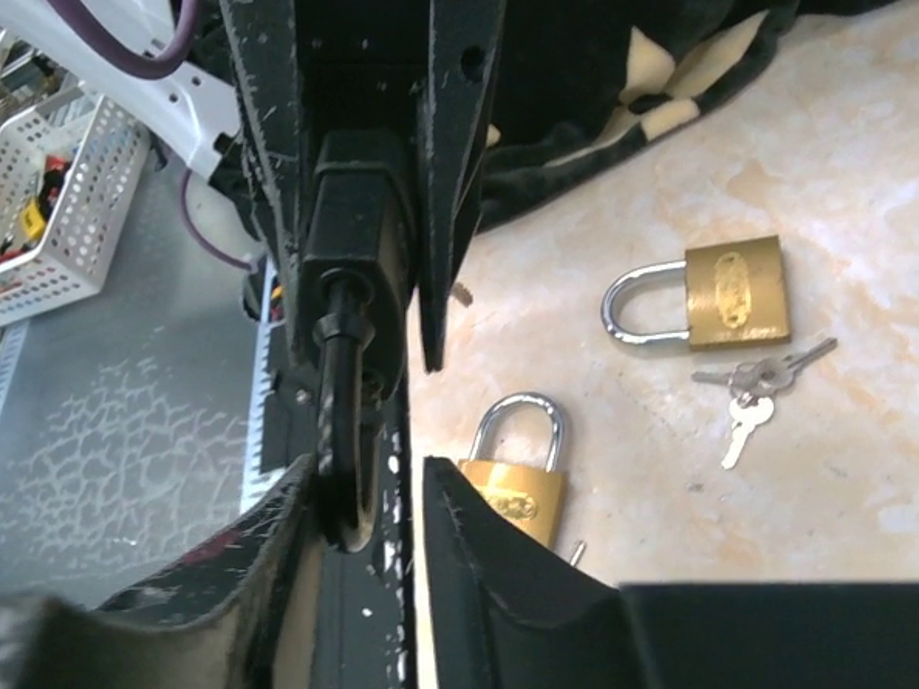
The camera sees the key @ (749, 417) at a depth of 352 mm.
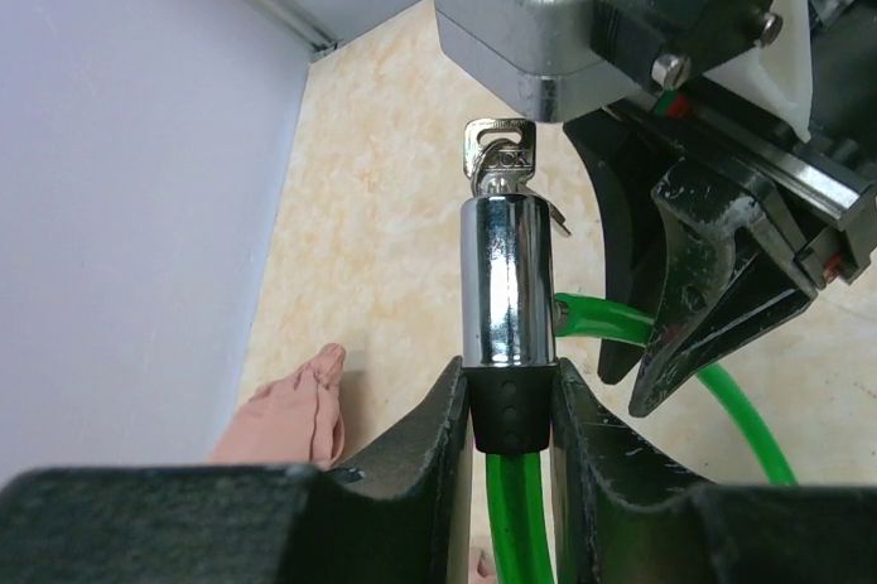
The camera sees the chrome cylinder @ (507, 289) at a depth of 121 mm.
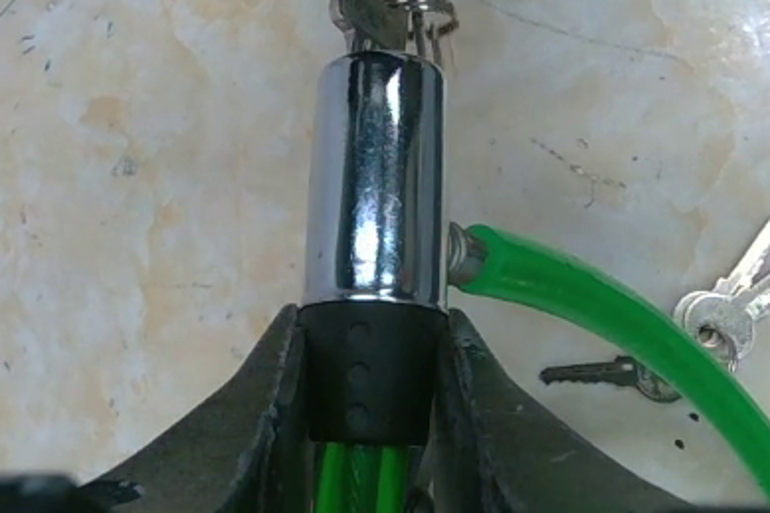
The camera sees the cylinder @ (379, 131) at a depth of 124 mm.
